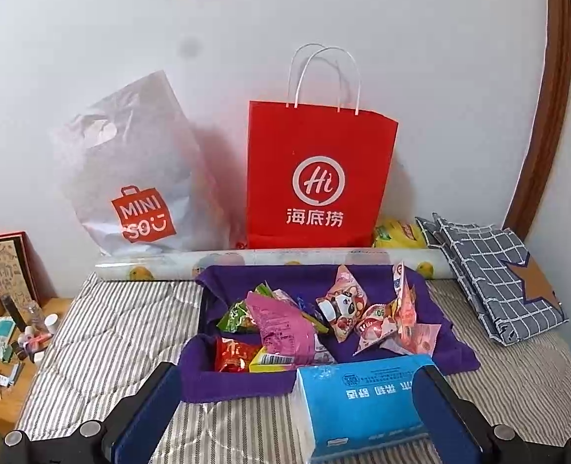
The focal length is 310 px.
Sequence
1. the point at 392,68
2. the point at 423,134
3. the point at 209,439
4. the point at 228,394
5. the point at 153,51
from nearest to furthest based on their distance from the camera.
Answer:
the point at 209,439 < the point at 228,394 < the point at 153,51 < the point at 392,68 < the point at 423,134

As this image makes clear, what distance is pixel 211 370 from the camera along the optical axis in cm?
29.2

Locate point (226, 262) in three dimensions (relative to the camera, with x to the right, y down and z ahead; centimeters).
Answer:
(-9.1, 4.6, 46.3)

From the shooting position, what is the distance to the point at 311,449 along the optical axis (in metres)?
0.212

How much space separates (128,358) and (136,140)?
0.285 metres

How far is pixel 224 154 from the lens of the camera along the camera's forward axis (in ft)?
1.823

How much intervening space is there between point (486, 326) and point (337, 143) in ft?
1.264

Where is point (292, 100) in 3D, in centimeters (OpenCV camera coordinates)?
(1.1, -24.1, 51.9)

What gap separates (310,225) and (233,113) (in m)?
0.246

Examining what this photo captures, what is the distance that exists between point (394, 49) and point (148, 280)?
603 millimetres

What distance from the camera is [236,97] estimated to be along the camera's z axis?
50.6 centimetres

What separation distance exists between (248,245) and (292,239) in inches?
3.07

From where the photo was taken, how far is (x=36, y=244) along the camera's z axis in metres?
0.580

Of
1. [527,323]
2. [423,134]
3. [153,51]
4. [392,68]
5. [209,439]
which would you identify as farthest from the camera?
[423,134]

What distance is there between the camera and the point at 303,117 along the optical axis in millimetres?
437

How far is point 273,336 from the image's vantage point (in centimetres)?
31.8

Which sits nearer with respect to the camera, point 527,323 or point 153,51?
point 527,323

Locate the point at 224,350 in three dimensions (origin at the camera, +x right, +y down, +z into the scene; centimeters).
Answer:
(-7.0, 13.2, 32.0)

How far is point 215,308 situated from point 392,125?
0.380 m

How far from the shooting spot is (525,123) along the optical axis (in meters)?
0.551

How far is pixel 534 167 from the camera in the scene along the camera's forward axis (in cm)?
57.2

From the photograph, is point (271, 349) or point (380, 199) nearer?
point (271, 349)

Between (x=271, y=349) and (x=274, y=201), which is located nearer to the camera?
(x=271, y=349)
